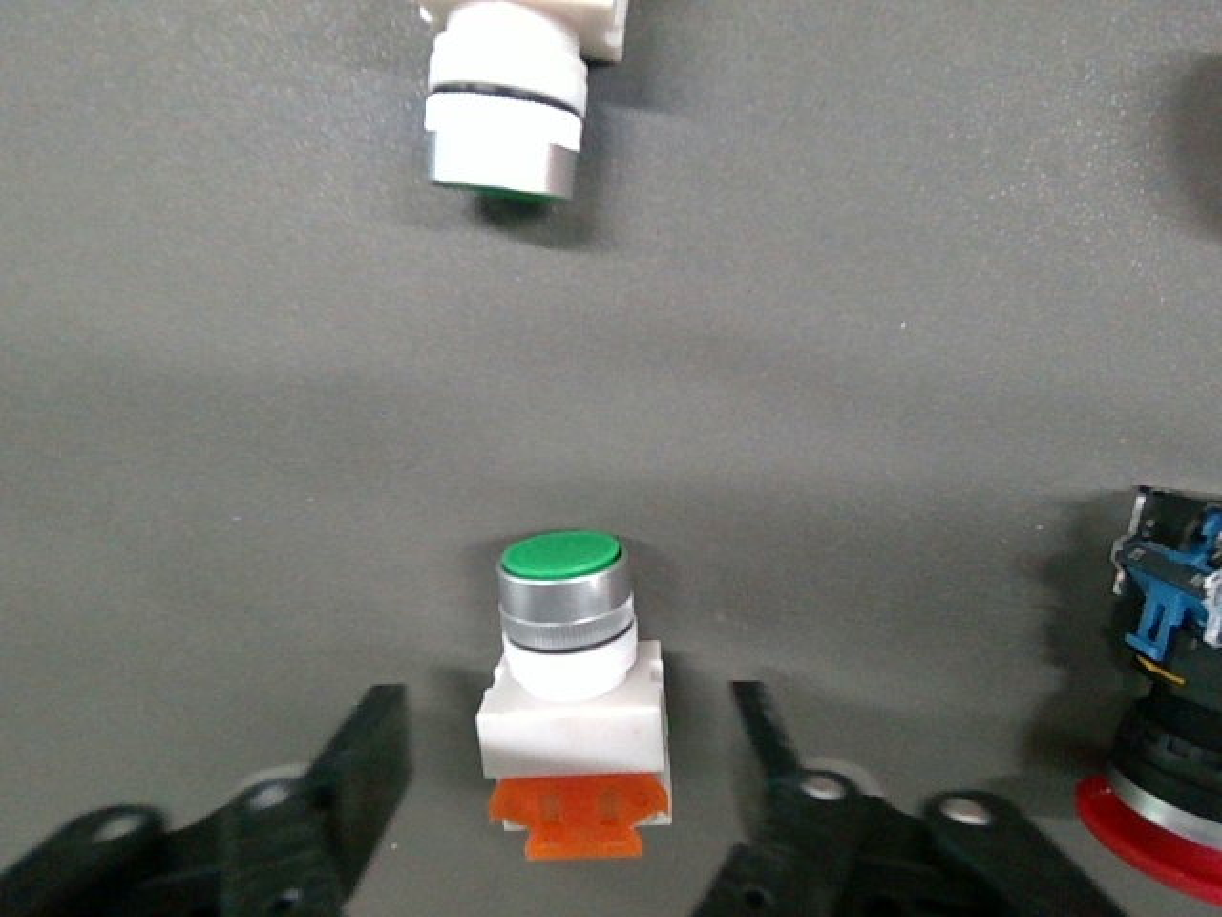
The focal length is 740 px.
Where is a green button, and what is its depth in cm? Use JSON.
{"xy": [558, 554], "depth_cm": 15.0}
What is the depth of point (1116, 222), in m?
0.145
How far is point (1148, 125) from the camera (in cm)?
14.1
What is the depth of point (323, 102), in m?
0.147
